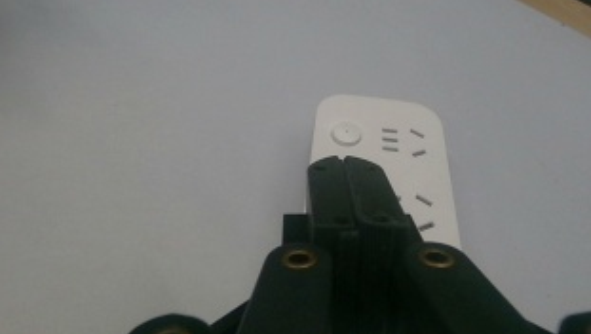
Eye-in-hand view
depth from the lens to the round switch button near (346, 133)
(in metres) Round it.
0.21 metres
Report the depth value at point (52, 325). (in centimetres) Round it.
17 centimetres
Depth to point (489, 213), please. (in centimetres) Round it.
22 centimetres
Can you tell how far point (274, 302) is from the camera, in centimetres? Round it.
6 centimetres
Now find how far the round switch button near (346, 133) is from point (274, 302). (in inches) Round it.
6 inches
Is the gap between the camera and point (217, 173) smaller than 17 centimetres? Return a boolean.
false
